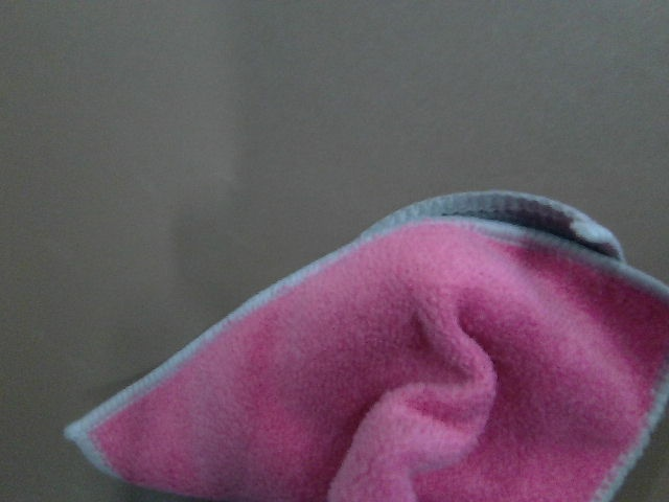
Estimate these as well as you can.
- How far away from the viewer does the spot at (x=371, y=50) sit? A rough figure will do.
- The spot at (x=371, y=50) sits about 6 in away.
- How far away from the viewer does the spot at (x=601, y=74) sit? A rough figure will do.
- The spot at (x=601, y=74) sits about 5 in away.
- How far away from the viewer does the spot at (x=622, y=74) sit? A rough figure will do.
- The spot at (x=622, y=74) sits about 5 in away.
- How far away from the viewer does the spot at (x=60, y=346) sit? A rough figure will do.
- The spot at (x=60, y=346) sits about 8 in away.
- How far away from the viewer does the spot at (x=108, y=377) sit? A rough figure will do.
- The spot at (x=108, y=377) sits about 8 in away.
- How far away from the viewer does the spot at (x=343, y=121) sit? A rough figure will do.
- The spot at (x=343, y=121) sits about 6 in away.
